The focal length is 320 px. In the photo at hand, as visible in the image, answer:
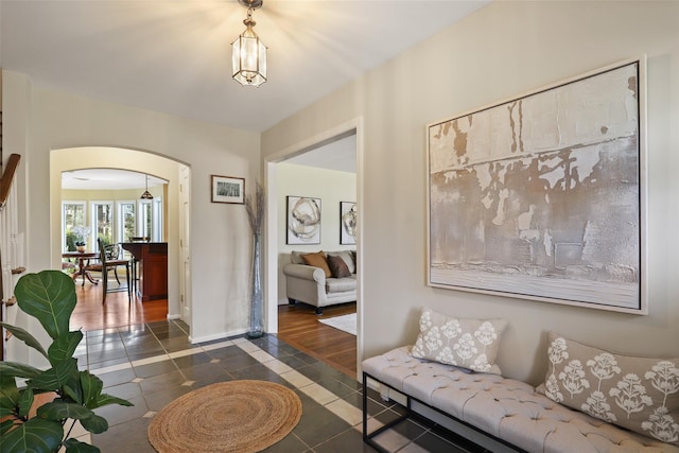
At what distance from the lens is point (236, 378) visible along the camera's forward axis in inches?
113

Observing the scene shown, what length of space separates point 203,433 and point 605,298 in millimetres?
2395

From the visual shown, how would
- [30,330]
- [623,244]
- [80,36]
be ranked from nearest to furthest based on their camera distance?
[623,244]
[80,36]
[30,330]

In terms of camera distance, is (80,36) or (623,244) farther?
(80,36)

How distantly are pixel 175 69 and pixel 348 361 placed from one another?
3056 mm

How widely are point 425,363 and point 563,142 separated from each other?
1.43m

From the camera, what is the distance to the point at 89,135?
3.21m

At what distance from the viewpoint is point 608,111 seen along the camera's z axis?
1476 mm

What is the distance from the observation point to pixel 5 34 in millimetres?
2176

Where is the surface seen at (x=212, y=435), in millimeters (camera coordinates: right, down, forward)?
(-808, 1332, 2068)

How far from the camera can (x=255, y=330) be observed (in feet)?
13.2

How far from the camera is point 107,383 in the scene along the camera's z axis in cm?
276

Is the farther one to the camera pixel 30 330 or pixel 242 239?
pixel 242 239

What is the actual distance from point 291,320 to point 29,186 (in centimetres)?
328

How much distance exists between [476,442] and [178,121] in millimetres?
4087

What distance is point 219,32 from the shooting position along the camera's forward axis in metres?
2.18

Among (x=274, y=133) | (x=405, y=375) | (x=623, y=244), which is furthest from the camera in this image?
(x=274, y=133)

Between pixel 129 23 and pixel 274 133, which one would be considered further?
pixel 274 133

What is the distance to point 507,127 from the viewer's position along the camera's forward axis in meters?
1.83

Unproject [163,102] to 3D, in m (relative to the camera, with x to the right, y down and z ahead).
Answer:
(-1.81, -1.28, 3.35)

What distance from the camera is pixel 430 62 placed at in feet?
7.46

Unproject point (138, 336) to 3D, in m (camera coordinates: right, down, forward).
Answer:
(-2.45, 1.34, 3.96)

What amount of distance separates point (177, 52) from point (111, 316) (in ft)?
13.9
